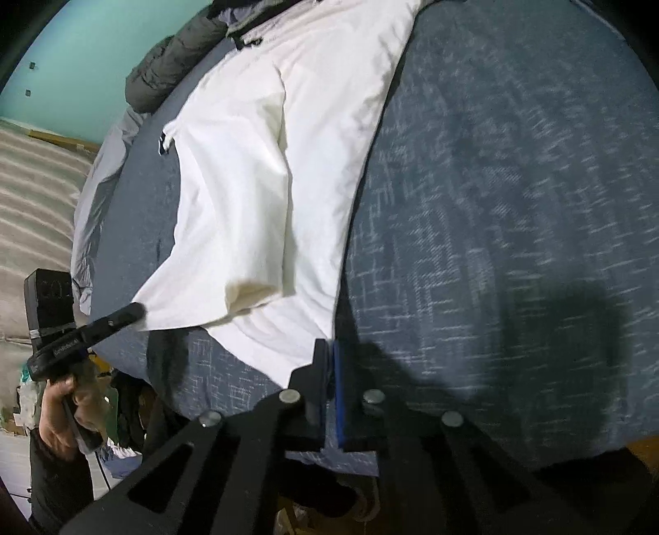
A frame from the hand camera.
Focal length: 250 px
Guess how far the shirt at column 247, row 165 is from the lens. Write "None" for anything that's not in the picture. -> roughly 209 mm
What's the range from the camera to the surface at column 523, row 223? -> roughly 110 mm
distance camera the surface at column 487, row 403 -> roughly 107 mm
